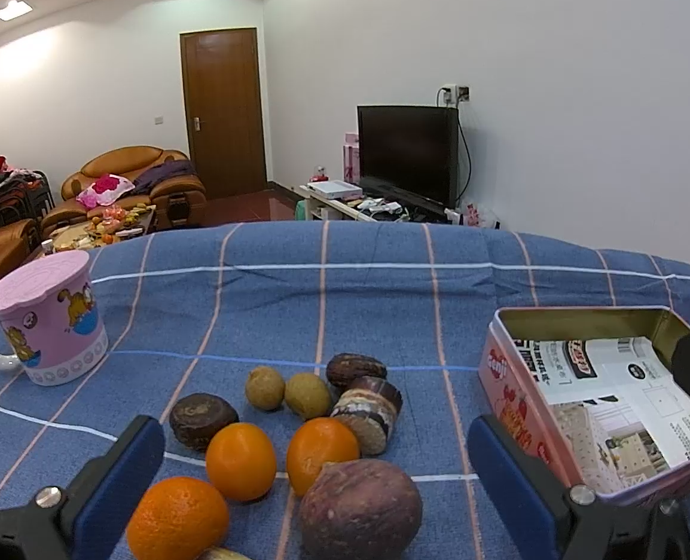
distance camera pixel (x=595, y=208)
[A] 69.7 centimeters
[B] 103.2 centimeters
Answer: B
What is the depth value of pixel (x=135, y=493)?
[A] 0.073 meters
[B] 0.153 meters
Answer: A
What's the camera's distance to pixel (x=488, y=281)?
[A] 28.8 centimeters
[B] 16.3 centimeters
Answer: A
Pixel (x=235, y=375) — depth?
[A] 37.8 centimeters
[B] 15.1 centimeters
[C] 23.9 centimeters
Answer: C
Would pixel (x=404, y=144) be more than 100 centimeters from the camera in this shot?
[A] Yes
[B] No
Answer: A
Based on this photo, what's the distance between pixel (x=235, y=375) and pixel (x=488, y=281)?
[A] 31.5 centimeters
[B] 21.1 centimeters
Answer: B
